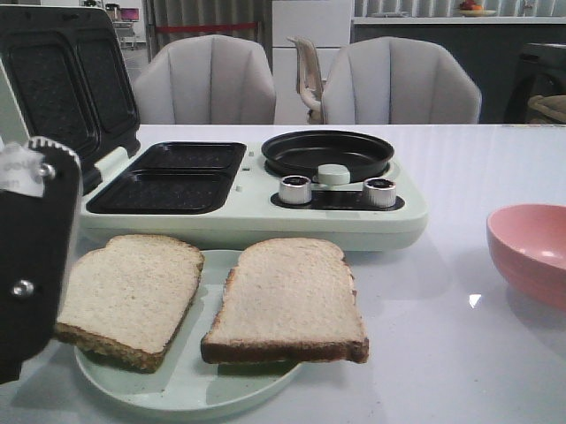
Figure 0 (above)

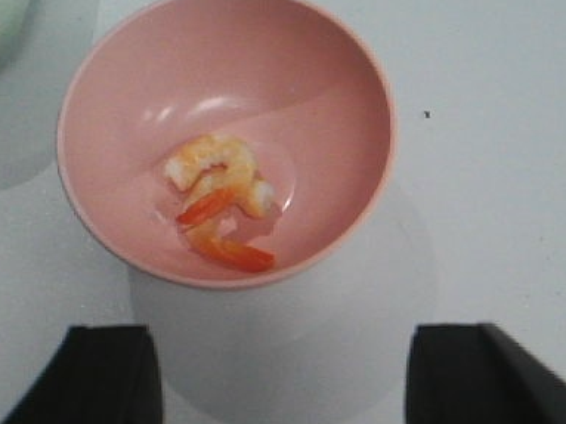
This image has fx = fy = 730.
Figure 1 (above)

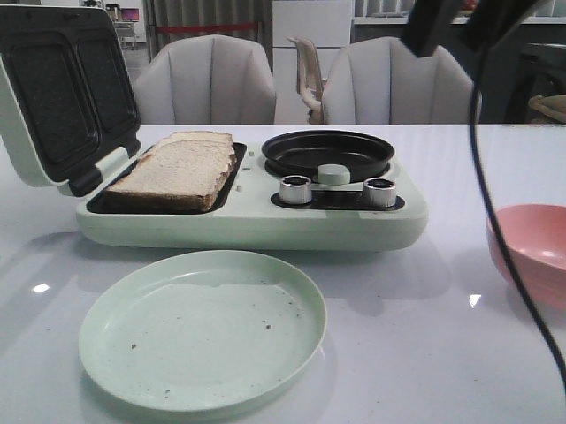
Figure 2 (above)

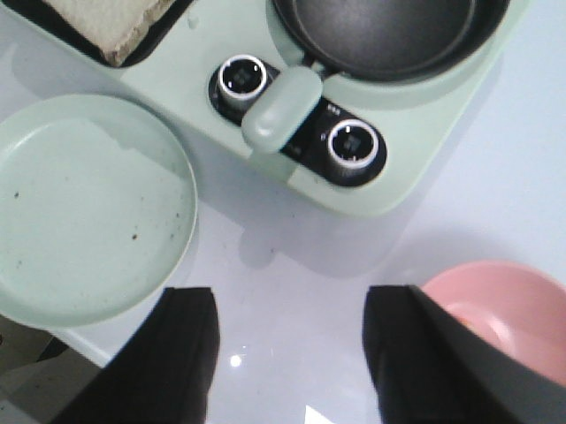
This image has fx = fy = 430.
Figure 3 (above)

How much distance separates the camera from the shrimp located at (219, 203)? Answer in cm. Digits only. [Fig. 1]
31.7
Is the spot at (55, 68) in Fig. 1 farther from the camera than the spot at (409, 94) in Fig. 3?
yes
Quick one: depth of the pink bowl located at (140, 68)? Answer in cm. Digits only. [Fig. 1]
31.6
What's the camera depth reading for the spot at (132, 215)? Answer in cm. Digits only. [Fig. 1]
31.0
